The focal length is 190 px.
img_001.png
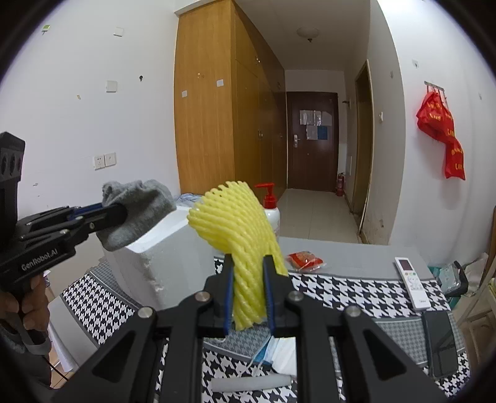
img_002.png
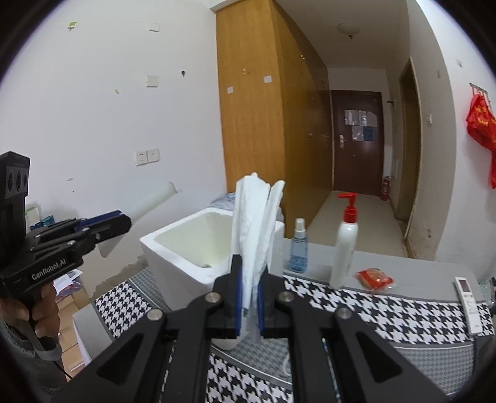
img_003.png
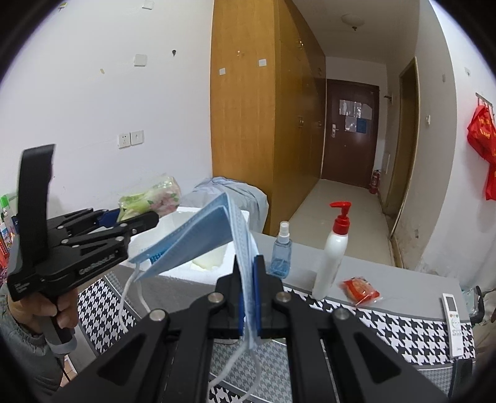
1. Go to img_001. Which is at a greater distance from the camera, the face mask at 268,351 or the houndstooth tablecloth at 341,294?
The houndstooth tablecloth, it's more distant.
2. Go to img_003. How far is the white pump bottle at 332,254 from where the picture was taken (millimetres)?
Roughly 288 mm.
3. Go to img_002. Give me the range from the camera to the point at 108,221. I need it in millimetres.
Roughly 139 mm.
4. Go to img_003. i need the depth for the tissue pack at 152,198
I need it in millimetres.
Its depth is about 180 mm.
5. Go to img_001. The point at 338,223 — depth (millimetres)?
Estimated at 2301 mm.
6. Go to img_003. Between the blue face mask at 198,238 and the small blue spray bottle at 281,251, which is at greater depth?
The small blue spray bottle is deeper.
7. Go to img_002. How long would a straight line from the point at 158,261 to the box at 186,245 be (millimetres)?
Estimated: 104 mm.
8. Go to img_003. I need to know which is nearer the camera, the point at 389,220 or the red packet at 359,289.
The red packet at 359,289, it seems.
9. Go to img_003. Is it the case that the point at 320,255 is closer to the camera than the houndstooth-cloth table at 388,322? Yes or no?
no
